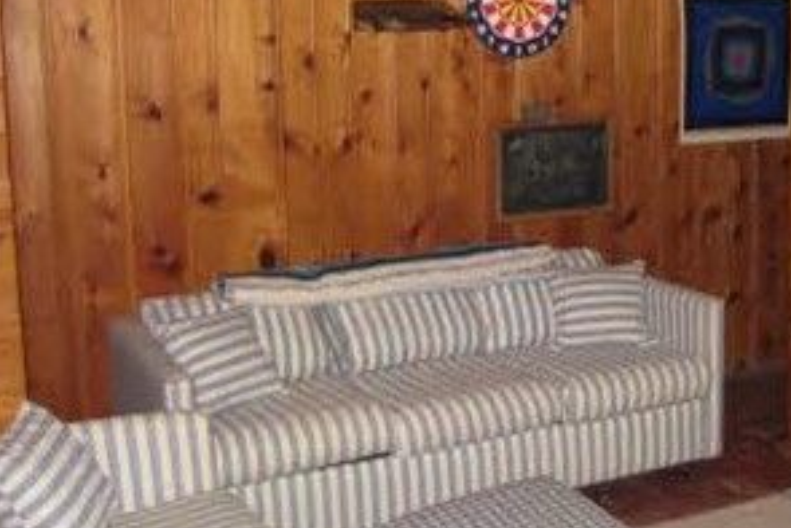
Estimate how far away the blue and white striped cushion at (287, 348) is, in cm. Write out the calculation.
Edge pixels: (282, 305), (307, 379)
Real size ≈ 27.8 cm
Size in pixels = √((307 − 282)² + (379 − 305)²) = 78 px
Focal length ≈ 1150 px
Depth = focal length × real size / size in pixels = 1150 × 27.8 / 78 = 409.9 cm
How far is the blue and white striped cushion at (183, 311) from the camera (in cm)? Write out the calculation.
Edge pixels: (142, 323), (219, 294)
Real size ≈ 28.9 cm
Size in pixels = √((219 − 142)² + (323 − 294)²) = 82 px
Depth = focal length × real size / size in pixels = 1150 × 28.9 / 82 = 405.3 cm
